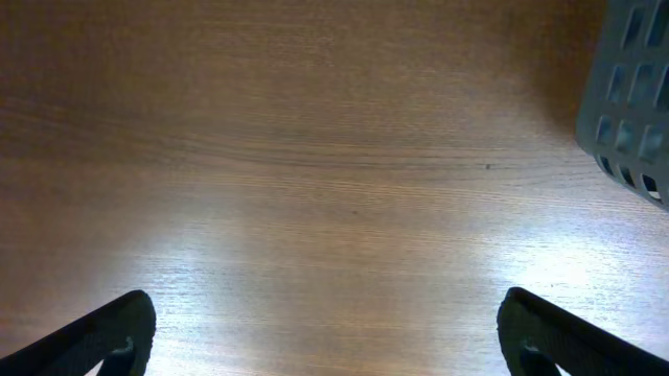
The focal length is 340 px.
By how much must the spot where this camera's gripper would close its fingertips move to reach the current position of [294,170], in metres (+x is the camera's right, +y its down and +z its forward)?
(-0.038, -0.051, 0.220)

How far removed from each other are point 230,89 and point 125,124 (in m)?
0.10

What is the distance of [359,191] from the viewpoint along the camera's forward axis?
0.32 m

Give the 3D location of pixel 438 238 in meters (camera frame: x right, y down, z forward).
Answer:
(0.101, 0.049, 0.333)

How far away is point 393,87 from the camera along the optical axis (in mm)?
288

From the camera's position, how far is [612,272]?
33.8 centimetres

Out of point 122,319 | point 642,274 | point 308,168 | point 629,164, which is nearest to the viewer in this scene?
point 122,319

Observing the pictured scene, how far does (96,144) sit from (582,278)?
1.619 feet

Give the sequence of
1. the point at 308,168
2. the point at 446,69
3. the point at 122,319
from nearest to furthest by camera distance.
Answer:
1. the point at 122,319
2. the point at 446,69
3. the point at 308,168

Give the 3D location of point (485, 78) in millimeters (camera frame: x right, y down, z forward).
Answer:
(125, -92, 283)

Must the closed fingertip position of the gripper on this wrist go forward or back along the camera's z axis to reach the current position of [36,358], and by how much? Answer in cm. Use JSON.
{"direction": "back", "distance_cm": 3.6}

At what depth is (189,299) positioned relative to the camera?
36.7cm

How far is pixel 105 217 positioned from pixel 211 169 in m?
0.13

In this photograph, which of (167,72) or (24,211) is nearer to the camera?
(167,72)

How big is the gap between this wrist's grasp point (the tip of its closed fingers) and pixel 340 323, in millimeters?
298

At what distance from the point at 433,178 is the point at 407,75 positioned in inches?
3.72

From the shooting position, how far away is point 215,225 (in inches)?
13.25

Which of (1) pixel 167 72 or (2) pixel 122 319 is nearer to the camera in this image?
(2) pixel 122 319

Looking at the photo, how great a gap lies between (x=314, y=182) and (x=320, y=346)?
0.20 metres

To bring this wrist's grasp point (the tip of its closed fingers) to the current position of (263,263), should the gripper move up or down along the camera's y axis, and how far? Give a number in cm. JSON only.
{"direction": "down", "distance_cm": 4.3}

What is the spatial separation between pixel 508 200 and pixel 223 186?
0.27m

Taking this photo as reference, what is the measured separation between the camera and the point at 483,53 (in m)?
0.28

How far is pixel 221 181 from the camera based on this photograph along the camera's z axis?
12.65 inches

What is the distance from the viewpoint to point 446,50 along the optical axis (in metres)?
0.28

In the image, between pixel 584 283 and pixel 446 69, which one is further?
pixel 584 283

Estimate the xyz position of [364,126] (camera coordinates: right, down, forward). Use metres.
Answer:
(0.025, -0.055, 0.300)

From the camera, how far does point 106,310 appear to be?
3.02 inches
